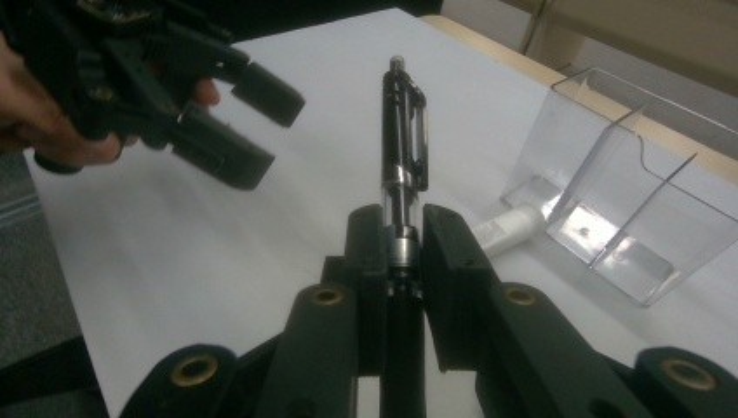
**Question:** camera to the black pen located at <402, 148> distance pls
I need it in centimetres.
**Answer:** 10.1

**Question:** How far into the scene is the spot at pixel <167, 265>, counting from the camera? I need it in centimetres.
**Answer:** 24.3

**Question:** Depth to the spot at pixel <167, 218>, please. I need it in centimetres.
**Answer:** 26.8

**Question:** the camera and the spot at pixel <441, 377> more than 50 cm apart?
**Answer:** No

